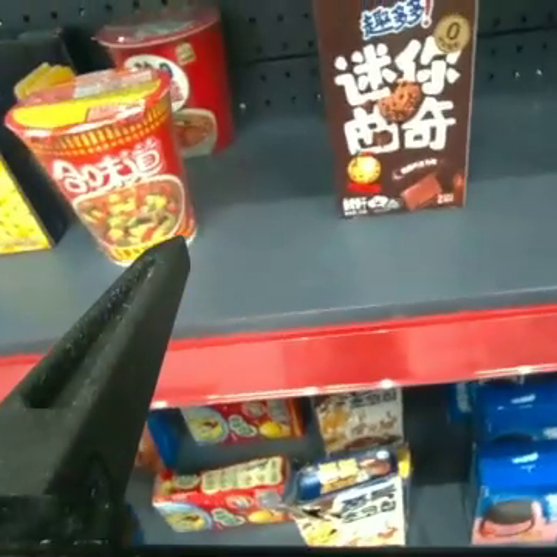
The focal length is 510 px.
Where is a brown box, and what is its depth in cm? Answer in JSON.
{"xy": [395, 44], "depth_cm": 28.4}
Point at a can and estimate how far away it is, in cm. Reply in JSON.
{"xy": [167, 41], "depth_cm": 37.5}
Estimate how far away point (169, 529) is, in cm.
61.4
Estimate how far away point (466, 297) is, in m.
0.293
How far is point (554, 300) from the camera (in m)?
0.294
